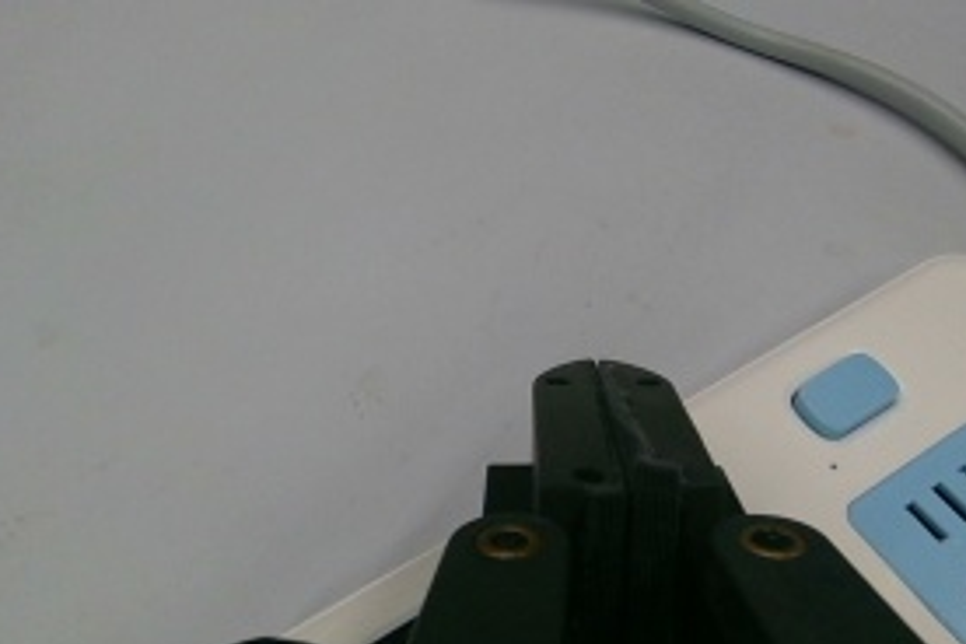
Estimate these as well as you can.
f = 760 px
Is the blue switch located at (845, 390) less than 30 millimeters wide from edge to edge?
yes
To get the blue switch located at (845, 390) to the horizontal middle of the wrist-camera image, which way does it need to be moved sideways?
left
